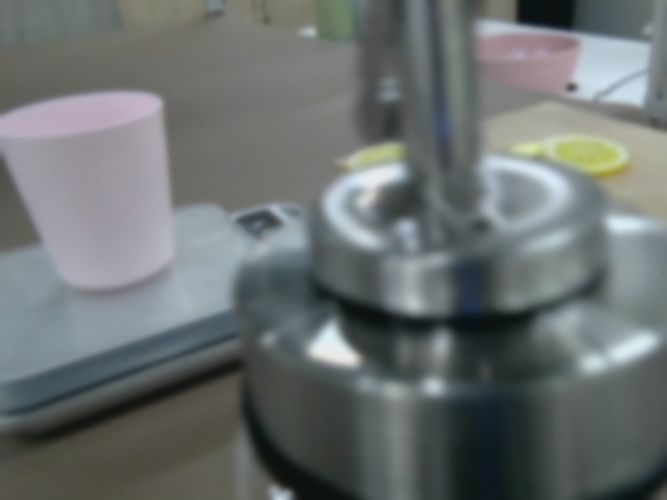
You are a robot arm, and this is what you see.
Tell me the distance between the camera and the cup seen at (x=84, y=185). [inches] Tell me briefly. It's about 12.3 inches away.
